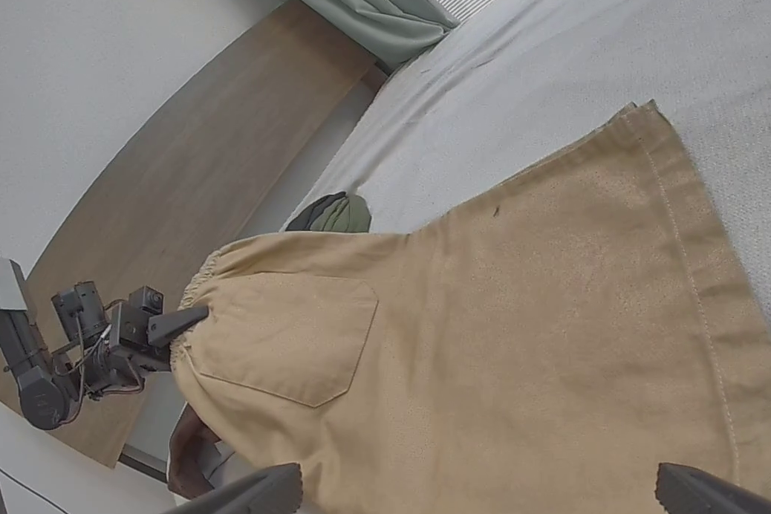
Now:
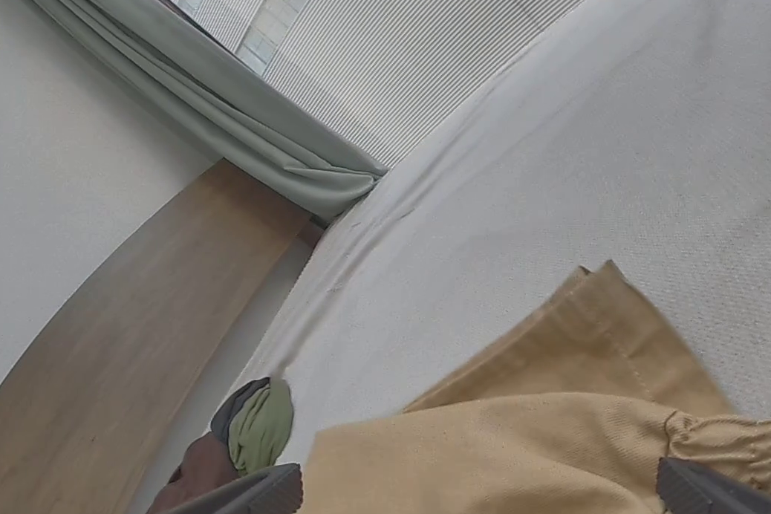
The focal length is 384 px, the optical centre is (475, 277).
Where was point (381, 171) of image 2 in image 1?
[452, 24]
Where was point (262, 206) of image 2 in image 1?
[330, 45]
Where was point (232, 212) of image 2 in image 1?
[301, 50]
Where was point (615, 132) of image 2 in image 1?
[680, 20]
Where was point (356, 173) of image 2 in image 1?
[427, 22]
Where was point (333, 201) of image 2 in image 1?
[401, 48]
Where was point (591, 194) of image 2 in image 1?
[651, 62]
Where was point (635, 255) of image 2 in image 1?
[671, 104]
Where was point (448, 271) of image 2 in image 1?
[526, 107]
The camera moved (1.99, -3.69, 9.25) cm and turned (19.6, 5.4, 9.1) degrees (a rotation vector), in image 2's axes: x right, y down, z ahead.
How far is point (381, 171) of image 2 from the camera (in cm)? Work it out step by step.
In image 1: (452, 24)
Lens distortion: too large to triangulate
Depth by eye ≈ 123.6 cm
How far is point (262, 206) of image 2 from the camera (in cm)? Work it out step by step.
In image 1: (330, 45)
Lens distortion: too large to triangulate
Depth by eye ≈ 121.8 cm
